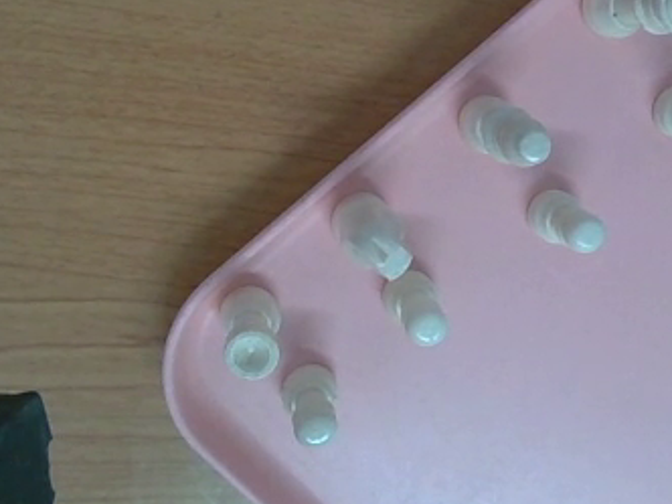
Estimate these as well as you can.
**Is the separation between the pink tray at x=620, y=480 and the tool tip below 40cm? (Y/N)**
Y

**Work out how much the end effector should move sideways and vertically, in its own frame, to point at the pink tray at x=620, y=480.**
right: 6.8cm, then down: 13.6cm

